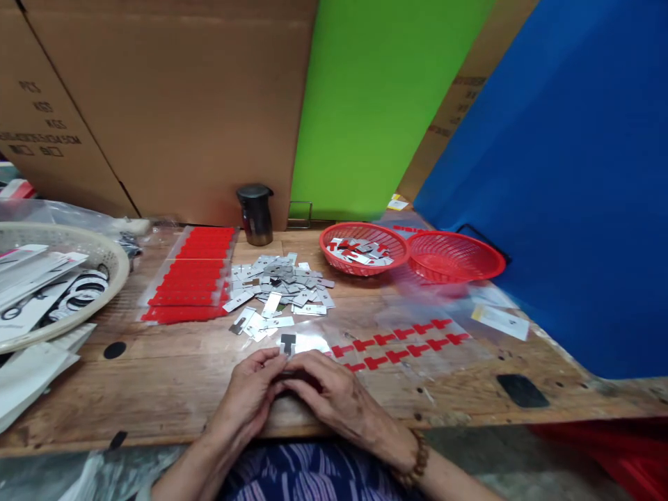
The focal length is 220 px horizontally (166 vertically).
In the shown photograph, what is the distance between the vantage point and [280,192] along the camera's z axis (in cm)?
50.8

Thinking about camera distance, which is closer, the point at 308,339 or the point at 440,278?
the point at 308,339

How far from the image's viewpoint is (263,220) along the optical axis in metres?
0.500

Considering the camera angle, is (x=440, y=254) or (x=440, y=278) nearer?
(x=440, y=278)

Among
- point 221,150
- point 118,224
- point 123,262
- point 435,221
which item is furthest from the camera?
point 435,221

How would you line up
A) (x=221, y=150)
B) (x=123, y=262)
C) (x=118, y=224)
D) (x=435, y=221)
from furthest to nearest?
(x=435, y=221), (x=118, y=224), (x=221, y=150), (x=123, y=262)

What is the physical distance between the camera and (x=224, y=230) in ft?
1.839

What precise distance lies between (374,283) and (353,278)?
46 mm

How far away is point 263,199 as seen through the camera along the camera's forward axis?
0.461 m

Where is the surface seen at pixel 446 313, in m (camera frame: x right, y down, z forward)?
(0.204, 0.159, 0.486)

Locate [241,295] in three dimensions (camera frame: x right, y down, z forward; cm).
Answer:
(-18.3, 12.0, 40.7)

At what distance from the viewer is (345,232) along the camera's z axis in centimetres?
58.8

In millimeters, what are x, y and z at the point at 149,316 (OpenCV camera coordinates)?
(-343, 167, 337)

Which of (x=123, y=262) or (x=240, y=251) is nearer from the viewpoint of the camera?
(x=123, y=262)

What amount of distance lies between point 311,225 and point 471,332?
1.516ft

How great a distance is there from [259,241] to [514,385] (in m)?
0.556

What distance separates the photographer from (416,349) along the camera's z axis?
406mm

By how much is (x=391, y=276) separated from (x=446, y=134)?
0.543m

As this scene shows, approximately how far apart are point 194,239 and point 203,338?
1.099 feet

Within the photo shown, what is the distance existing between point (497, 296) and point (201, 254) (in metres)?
0.655

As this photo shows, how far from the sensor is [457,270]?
1.914ft

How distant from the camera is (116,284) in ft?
0.973

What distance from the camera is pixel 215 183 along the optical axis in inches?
18.50
